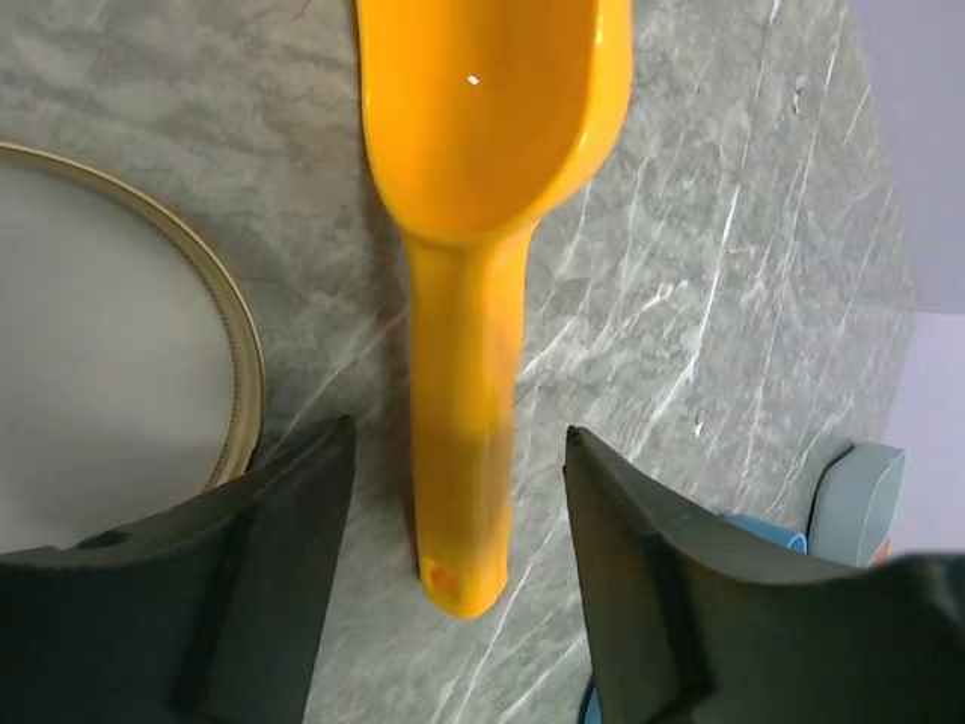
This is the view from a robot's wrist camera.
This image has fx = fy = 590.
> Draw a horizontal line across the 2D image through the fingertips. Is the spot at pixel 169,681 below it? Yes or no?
Yes.
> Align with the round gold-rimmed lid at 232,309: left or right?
Left.
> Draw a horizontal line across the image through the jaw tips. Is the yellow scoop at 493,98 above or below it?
Above.
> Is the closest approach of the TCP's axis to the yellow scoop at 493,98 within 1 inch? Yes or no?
No.
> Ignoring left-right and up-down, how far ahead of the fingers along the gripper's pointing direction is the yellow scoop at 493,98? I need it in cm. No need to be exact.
4 centimeters.
